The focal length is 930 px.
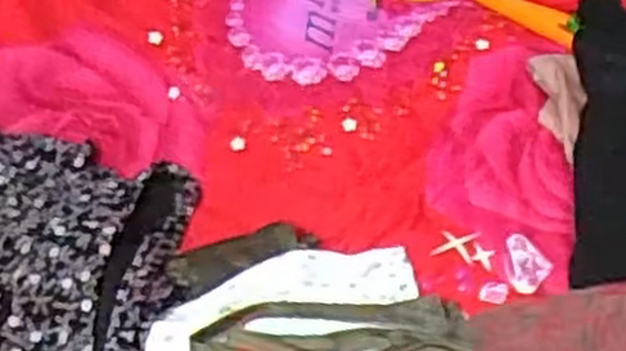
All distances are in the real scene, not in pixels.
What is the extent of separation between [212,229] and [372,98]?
0.17 m

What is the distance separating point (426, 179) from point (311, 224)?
3.77 inches

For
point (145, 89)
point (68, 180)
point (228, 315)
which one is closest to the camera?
point (228, 315)

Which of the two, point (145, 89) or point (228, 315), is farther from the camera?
point (145, 89)

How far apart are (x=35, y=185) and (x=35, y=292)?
0.10 meters

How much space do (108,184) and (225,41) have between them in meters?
0.18

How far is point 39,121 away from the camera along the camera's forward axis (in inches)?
32.66

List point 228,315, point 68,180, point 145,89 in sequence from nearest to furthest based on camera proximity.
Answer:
point 228,315 < point 68,180 < point 145,89

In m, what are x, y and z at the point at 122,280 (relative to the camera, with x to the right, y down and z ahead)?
(-0.130, 0.072, 0.676)

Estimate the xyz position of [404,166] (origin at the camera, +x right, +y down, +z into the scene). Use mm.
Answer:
(73, -7, 743)

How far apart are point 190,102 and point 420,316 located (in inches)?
11.78

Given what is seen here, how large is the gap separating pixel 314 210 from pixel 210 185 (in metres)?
0.09

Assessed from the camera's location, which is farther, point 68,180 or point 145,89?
point 145,89

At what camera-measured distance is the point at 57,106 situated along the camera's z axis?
0.83 meters

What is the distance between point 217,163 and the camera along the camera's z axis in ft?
2.55

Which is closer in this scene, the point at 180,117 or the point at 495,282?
the point at 495,282

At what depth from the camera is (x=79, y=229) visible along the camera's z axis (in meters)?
0.70

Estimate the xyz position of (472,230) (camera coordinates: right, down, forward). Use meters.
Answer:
(0.121, 0.042, 0.702)

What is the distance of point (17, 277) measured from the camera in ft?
2.26

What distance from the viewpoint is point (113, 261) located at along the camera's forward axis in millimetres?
687

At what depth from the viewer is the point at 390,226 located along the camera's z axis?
720 mm

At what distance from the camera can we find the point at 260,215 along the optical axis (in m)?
0.75

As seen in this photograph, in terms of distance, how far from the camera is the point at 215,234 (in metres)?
0.74
